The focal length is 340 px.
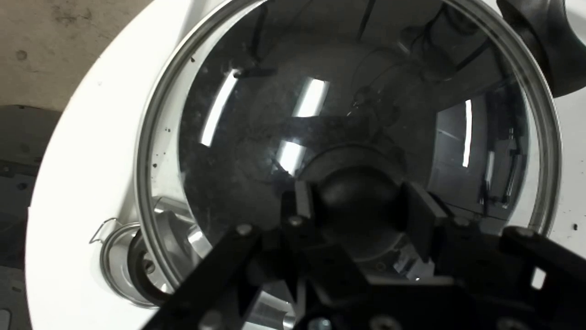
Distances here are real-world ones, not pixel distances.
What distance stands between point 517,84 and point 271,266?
188 millimetres

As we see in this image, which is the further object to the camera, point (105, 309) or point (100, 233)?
point (105, 309)

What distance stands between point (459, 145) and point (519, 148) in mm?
40

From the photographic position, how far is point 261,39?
0.201 metres

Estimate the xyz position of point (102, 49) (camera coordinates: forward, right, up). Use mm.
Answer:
(1217, -690, 422)

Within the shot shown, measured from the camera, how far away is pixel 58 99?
1277 millimetres

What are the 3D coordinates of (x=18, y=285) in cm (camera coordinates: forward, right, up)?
(79.7, -65.0, -28.2)

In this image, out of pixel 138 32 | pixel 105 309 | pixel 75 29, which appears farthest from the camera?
pixel 75 29

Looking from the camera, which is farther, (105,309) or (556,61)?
(105,309)

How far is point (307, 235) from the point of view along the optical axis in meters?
0.117

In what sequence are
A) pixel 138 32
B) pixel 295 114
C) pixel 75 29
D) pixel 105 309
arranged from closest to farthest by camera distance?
pixel 295 114
pixel 138 32
pixel 105 309
pixel 75 29

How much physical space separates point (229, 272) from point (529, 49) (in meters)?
0.208

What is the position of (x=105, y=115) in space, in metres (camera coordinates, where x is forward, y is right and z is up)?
(0.358, -0.200, 0.054)

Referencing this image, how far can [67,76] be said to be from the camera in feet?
4.110

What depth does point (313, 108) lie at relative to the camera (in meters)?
0.198

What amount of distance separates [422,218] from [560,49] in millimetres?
157

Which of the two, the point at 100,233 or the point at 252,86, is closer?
the point at 252,86

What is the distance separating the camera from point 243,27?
7.87 inches

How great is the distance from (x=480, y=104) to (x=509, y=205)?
0.067 metres

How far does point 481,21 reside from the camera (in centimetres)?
19.7

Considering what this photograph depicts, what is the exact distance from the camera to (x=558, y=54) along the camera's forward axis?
207 millimetres

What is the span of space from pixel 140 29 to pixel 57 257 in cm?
27.4

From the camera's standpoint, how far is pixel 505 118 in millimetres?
209
